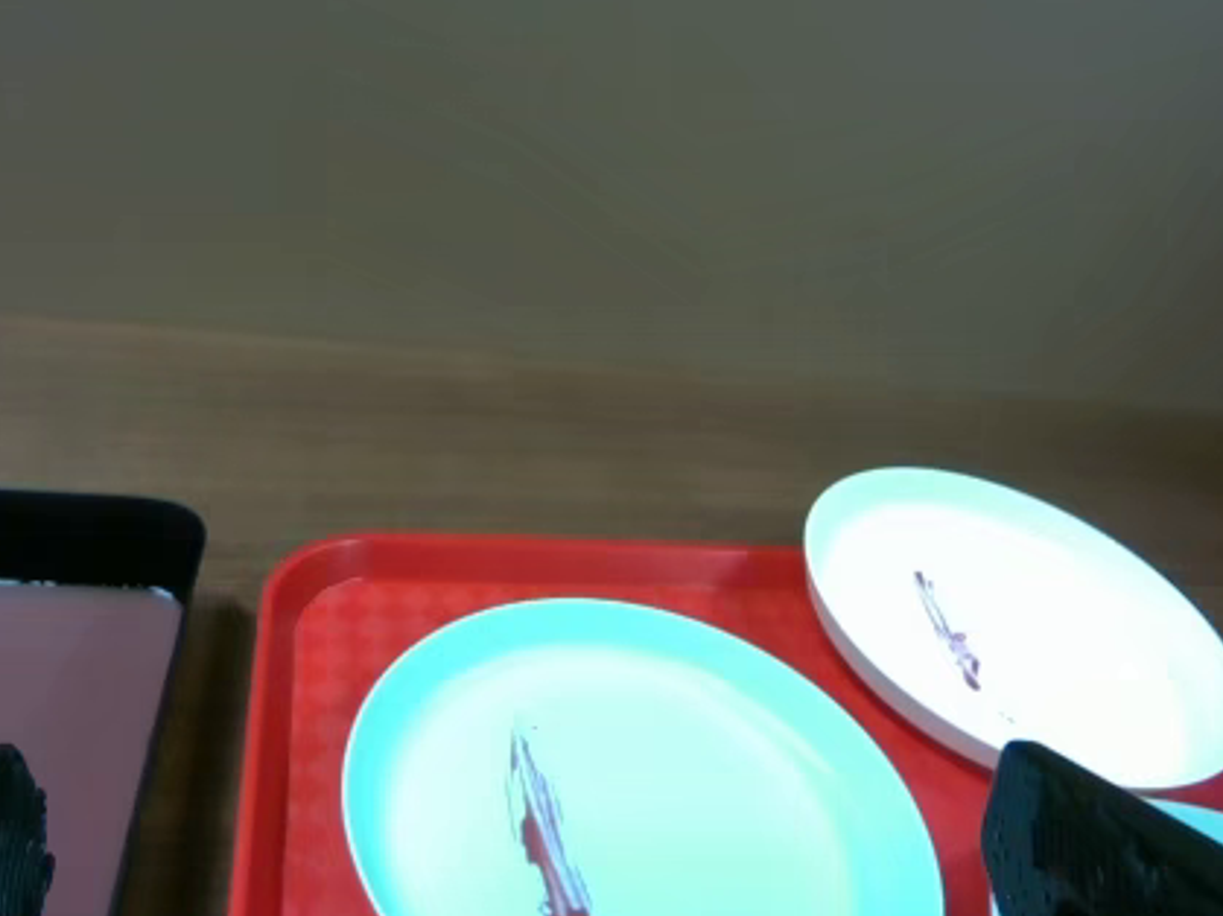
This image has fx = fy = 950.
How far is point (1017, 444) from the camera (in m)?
0.637
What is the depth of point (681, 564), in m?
0.428
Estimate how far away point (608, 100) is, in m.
0.561
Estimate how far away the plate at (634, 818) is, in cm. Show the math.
Physical size ~ 18.5 cm
Opposite edges: (342, 790), (906, 790)
Size in the image = 906 - 342 = 564 px
Distance = focal length * physical size / size in the image = 950 * 18.5 / 564 = 31.2 cm
